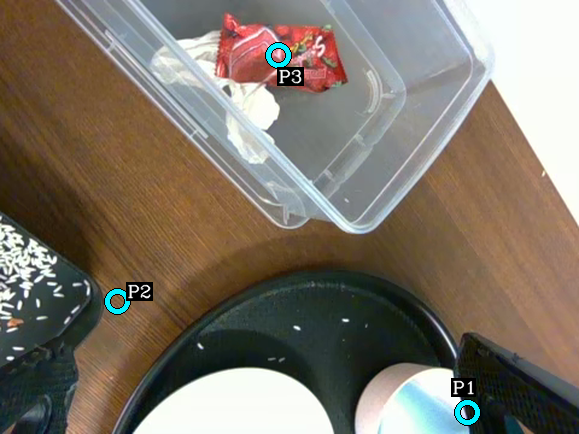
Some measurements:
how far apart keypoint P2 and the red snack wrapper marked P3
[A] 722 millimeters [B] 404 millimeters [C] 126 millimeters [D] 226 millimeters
[D] 226 millimeters
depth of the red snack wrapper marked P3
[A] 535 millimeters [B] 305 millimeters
[B] 305 millimeters
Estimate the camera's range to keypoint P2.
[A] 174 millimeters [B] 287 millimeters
[B] 287 millimeters
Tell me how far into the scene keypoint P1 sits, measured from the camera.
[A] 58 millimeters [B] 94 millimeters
[B] 94 millimeters
